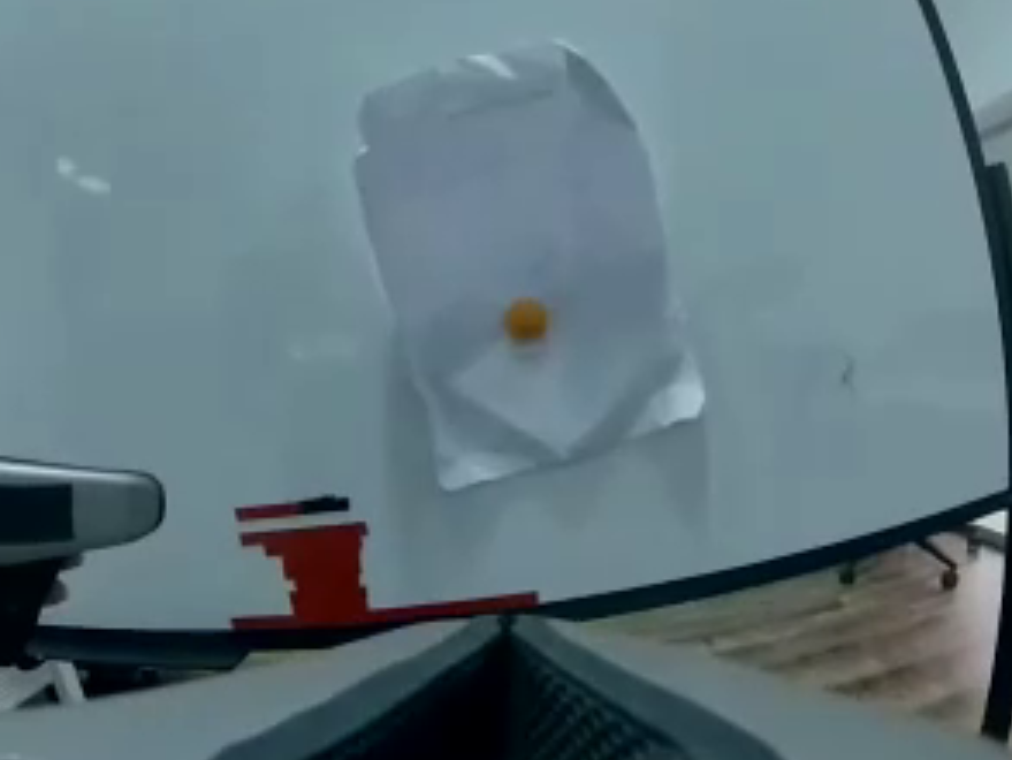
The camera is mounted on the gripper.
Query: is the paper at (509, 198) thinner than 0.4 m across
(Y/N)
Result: Y
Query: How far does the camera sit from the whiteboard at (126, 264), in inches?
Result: 14.9
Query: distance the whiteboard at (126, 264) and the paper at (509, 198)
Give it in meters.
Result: 0.324
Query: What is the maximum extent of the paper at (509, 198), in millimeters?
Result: 295
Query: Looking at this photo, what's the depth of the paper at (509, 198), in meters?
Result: 0.359
